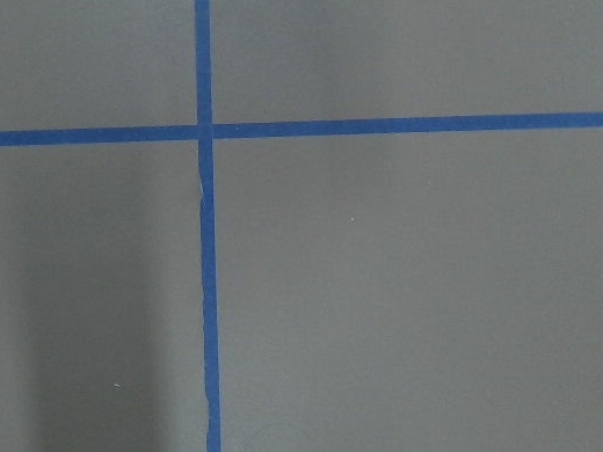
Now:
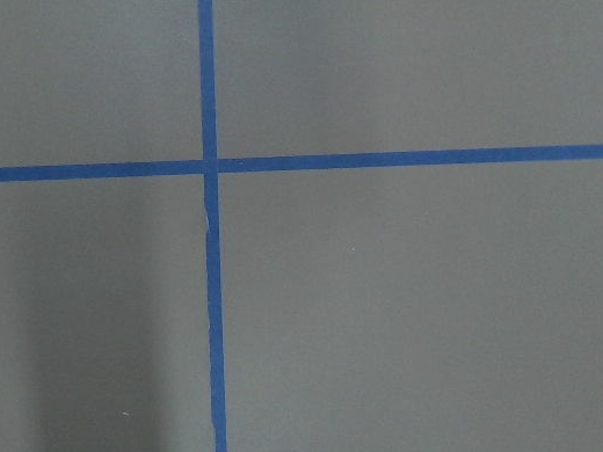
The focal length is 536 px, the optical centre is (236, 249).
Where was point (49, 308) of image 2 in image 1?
[39, 277]
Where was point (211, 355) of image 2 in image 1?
[205, 326]
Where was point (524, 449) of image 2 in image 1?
[525, 426]
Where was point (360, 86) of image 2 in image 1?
[362, 48]
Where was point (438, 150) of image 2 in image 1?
[444, 116]
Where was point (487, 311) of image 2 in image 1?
[491, 284]
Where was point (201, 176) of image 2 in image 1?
[195, 142]
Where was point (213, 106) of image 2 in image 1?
[209, 68]
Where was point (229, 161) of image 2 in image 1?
[224, 126]
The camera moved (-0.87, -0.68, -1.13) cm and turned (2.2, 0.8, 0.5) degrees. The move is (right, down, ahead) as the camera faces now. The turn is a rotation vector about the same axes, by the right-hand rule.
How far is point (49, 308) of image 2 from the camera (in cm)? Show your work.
Same point in image 1: (39, 277)
Lens distortion: small
Without the rotation = (39, 277) rotated by (-2.2, -0.8, -0.5) degrees = (30, 300)
Disparity in x = 30 − 49 = -19 px
Pixels from centre = 30 − 236 = -206 px
Depth = (focal length × move right − pixels from centre × move ahead) ÷ disparity = (536 × (-0.87) − (-206) × (-1.13)) ÷ (-19) = (-466.32 − 232.78) ÷ (-19) = -699.1 ÷ (-19) = 36.8 cm
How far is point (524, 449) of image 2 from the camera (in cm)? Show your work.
Same point in image 1: (525, 426)
Lens distortion: small
Without the rotation = (525, 426) rotated by (-2.2, -0.8, -0.5) degrees = (521, 445)
Disparity in y = 445 − 449 = -4 px, too small to triangulate
Depth ≈ 37.9 cm
